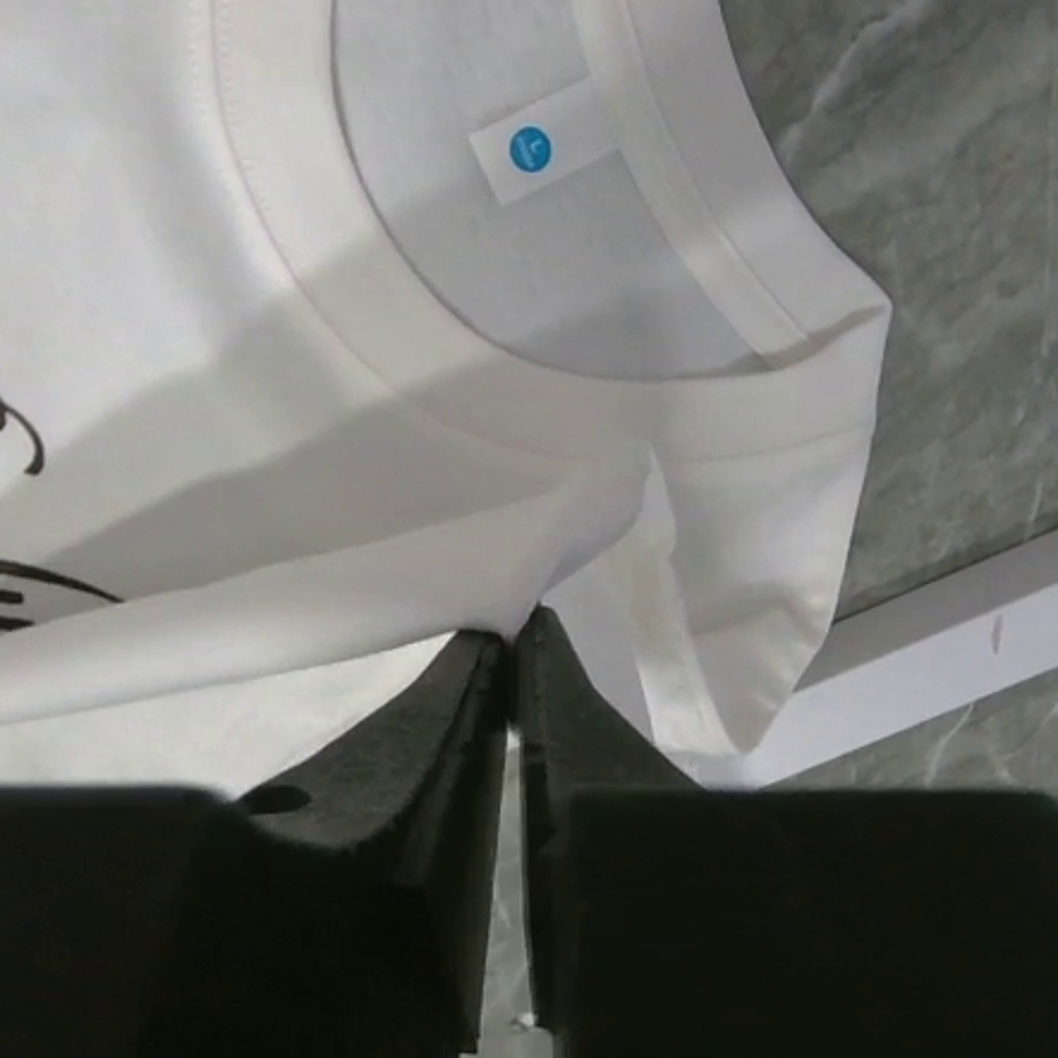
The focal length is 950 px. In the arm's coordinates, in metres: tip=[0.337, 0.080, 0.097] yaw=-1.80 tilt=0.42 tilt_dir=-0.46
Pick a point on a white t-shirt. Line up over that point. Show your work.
White t-shirt: at (180, 372)
Going straight down, the gripper lands at: (510, 591)
Error right in the picture ~ -0.069 m
Error up in the picture ~ 0.018 m
Picture right, in the arm's axes = (cos(yaw), sin(yaw)) = (cos(-1.80), sin(-1.80)) = (-0.227, -0.974)
Picture up, in the arm's axes = (-sin(yaw), cos(yaw)) = (0.974, -0.227)
Move = error right * picture right + error up * picture up = -0.069 * (-0.227, -0.974) + 0.018 * (0.974, -0.227) = (0.033, 0.063) m
New position = tip + move = (0.337, 0.080) + (0.033, 0.063) = (0.370, 0.143) m
Distance to move = sqrt(0.033**2 + 0.063**2) = 0.071 m
Already lined up (within 0.02 m)? 0.071 >= 0.02, so no
